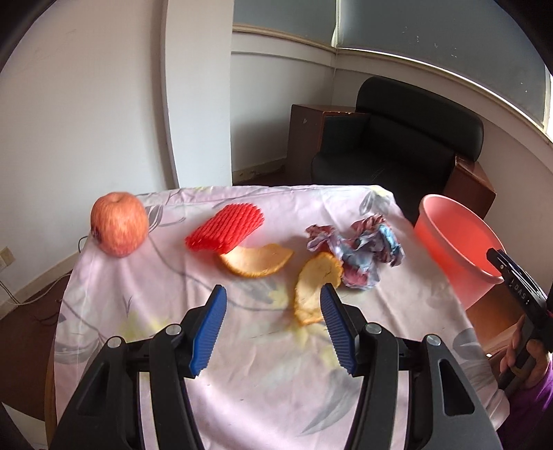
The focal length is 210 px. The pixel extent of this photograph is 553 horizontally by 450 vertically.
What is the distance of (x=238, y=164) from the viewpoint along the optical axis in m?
1.29

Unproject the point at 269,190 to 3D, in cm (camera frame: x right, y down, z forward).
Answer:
(-0.9, -6.9, 32.4)

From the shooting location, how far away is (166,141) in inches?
30.92

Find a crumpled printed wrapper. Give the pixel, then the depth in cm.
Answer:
(359, 251), 23.1 cm

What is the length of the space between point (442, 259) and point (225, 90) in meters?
0.92

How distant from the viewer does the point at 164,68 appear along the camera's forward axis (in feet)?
1.69

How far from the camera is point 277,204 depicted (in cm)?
31.3

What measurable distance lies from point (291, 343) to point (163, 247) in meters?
0.19

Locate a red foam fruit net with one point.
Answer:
(226, 227)

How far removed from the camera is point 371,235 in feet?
0.74

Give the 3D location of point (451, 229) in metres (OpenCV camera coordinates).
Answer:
(0.382, -0.012, 0.345)

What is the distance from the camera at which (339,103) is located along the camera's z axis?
1.40 m

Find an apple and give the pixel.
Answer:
(119, 224)

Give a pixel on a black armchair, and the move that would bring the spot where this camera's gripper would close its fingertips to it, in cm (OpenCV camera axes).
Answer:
(397, 138), offset (66.8, -55.5, 80.1)

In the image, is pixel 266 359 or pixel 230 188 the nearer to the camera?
pixel 266 359

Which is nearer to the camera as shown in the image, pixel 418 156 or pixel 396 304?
pixel 396 304

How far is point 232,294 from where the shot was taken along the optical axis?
206 millimetres

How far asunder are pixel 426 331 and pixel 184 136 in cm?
92.9

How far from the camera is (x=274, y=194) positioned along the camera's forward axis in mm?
322

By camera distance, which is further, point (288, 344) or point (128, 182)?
point (128, 182)

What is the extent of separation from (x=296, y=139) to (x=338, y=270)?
862mm

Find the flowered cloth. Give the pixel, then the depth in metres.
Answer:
[256,374], 0.149 metres

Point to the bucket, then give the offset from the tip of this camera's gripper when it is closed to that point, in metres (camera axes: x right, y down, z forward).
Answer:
(456, 242), offset (0.399, -0.018, 0.210)
